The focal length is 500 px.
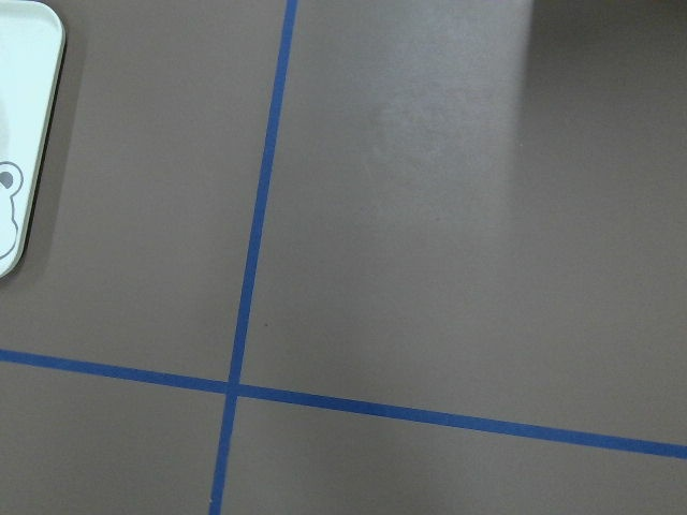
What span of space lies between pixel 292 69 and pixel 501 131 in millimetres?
195

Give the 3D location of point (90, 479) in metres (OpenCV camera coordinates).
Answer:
(-0.217, 0.191, 0.422)

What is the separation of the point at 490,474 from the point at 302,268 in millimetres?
227

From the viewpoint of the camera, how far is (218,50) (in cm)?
46.1

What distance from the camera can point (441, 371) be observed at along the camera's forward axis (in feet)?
1.344

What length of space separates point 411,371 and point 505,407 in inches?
3.14

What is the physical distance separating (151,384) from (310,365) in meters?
0.139

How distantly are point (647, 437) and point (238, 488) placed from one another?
0.332 m

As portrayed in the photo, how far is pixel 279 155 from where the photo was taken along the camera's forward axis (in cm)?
44.3

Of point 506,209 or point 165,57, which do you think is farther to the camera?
point 165,57

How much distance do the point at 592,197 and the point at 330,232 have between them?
0.731 feet

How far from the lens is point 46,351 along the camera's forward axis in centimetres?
43.9

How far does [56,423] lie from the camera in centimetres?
43.0

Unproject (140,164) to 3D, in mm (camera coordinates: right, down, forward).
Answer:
(-187, -83, 453)

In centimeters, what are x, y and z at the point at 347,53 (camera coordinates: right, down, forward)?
(0.2, -18.4, 45.0)

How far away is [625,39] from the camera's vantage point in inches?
16.96

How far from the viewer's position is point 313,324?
0.423 meters

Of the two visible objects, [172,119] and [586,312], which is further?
[172,119]

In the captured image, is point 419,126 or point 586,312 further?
point 419,126

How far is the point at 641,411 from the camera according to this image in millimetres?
394

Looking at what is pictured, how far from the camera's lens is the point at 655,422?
39.2 cm
